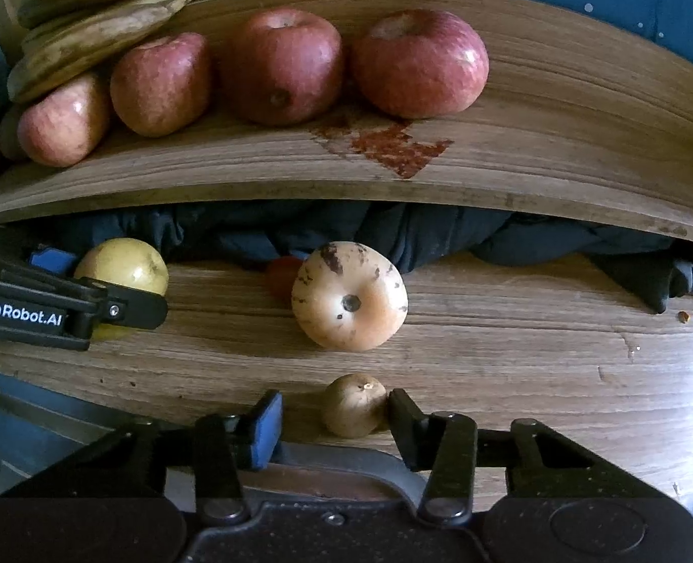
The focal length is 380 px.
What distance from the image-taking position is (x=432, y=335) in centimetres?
18.6

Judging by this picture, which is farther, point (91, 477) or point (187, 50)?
point (187, 50)

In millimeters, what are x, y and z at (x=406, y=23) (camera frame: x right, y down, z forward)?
(30, -128, 154)

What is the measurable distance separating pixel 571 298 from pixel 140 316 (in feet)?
0.76

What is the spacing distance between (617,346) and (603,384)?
28 mm

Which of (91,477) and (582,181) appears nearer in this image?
(91,477)

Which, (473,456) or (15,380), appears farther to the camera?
(15,380)

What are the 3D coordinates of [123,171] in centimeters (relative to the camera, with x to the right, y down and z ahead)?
(-12.3, -6.4, 17.8)

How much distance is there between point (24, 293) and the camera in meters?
0.09

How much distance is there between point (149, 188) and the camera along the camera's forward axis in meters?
0.17

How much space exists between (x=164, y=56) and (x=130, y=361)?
16.5 centimetres

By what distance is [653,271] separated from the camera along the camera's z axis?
179mm

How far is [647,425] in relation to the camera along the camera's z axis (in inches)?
5.68

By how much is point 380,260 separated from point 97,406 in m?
0.15

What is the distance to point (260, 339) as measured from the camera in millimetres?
189

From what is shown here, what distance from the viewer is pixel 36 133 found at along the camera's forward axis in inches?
6.05

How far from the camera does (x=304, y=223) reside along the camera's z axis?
0.19 meters
